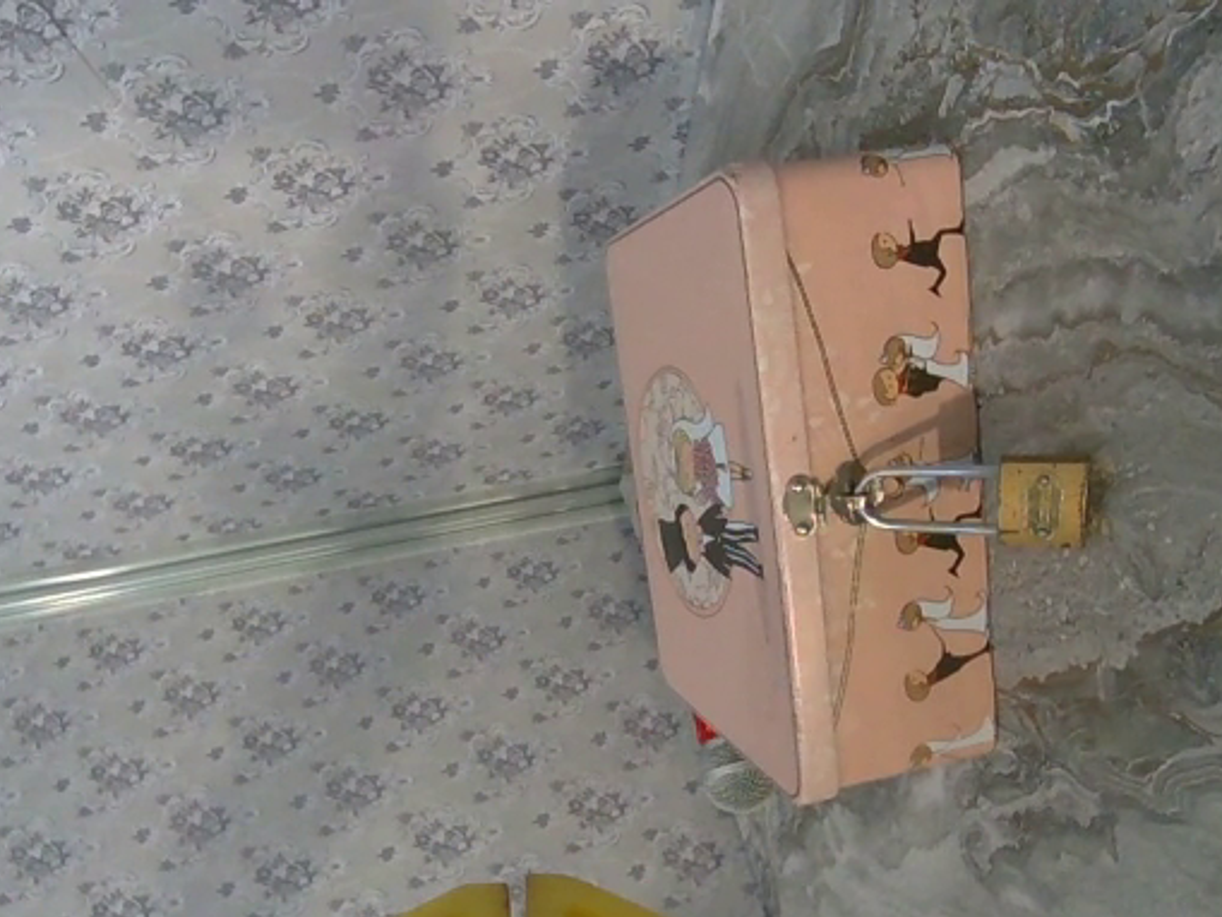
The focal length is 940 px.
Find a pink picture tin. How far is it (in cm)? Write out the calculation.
Location: (788, 306)
Edge pixels: (779, 168), (837, 790)
Size in pixels = sqrt((837 - 779)^2 + (790 - 168)^2) = 625 px
True size: about 23.1 cm
Distance from the camera = focal length * true size / size in pixels = 940 * 23.1 / 625 = 34.7 cm
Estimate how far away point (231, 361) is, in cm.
69.6
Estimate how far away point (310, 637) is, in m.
0.859
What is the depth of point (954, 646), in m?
0.364
